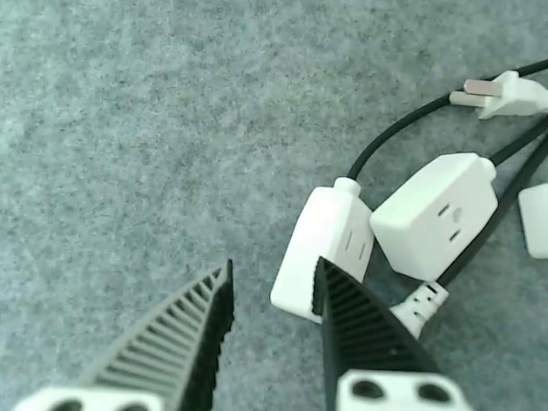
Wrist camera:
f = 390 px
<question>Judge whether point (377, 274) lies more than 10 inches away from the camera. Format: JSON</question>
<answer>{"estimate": false}</answer>
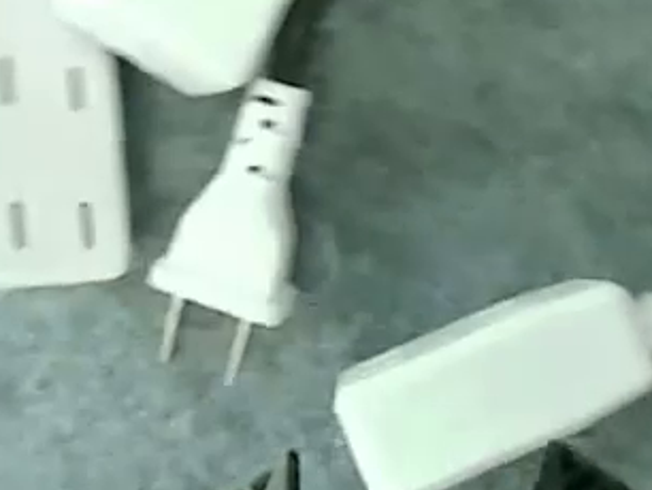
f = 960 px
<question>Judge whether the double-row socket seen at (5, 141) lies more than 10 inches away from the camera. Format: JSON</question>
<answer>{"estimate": false}</answer>
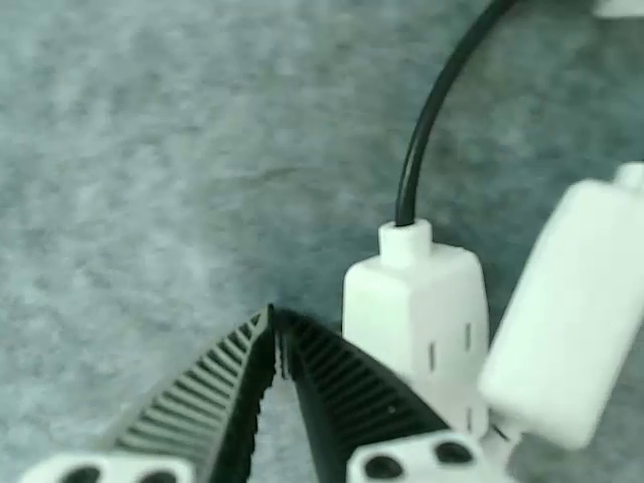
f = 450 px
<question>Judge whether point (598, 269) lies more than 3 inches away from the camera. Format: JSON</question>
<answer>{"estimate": true}</answer>
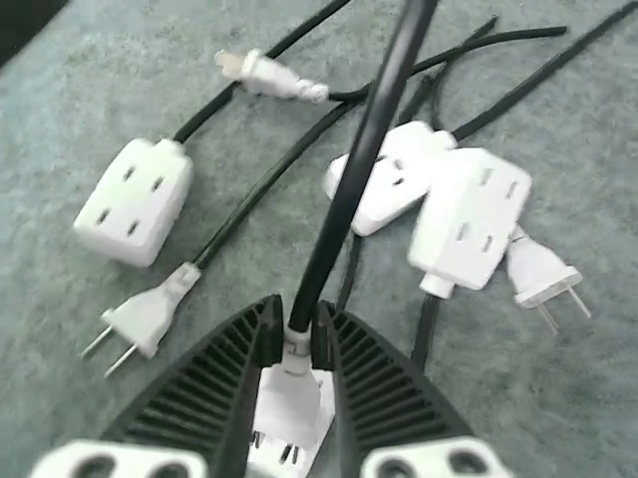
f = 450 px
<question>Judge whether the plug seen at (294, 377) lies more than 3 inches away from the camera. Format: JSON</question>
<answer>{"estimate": true}</answer>
